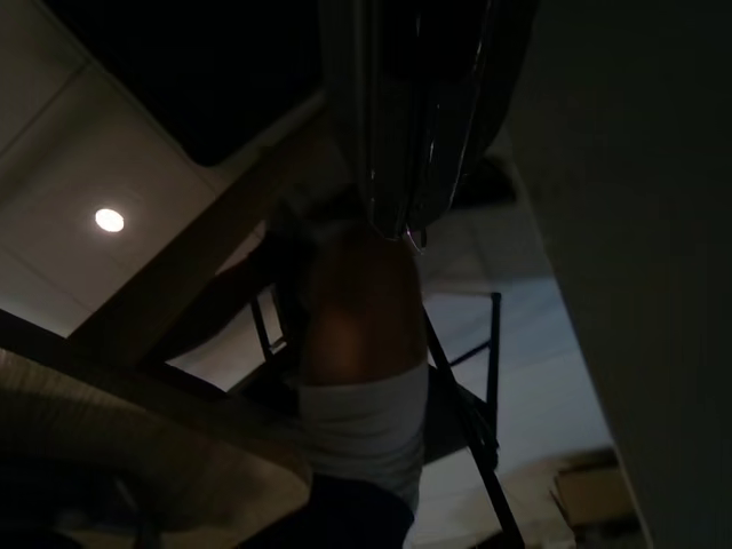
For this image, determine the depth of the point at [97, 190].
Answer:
Roughly 0.920 m.
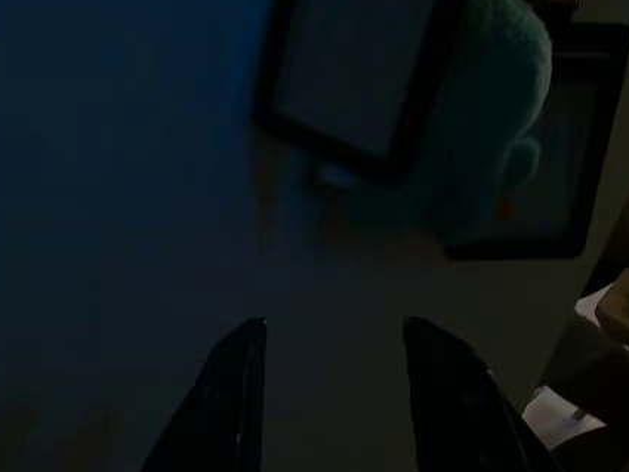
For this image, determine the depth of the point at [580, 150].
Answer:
Roughly 0.262 m.
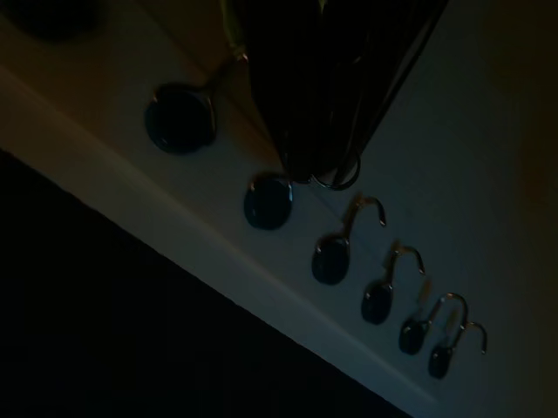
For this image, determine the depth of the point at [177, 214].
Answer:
Roughly 0.112 m.
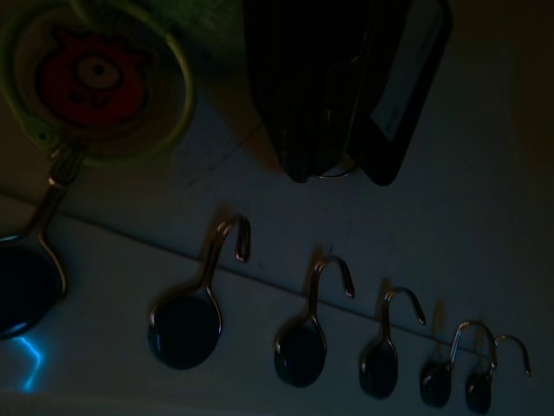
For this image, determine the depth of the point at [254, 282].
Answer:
Roughly 0.112 m.
